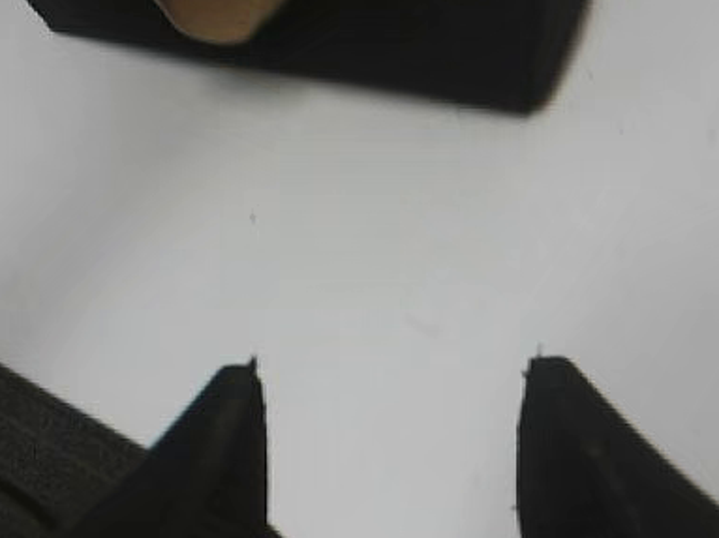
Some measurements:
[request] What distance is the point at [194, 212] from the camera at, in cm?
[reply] 38.7 cm
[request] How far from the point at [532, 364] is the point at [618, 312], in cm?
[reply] 3.8 cm
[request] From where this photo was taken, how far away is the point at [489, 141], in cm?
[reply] 37.7 cm
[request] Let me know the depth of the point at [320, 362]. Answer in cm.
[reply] 35.1 cm
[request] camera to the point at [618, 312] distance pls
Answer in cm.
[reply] 33.9 cm
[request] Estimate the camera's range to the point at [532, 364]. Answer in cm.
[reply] 33.6 cm
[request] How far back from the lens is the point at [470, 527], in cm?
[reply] 31.8 cm
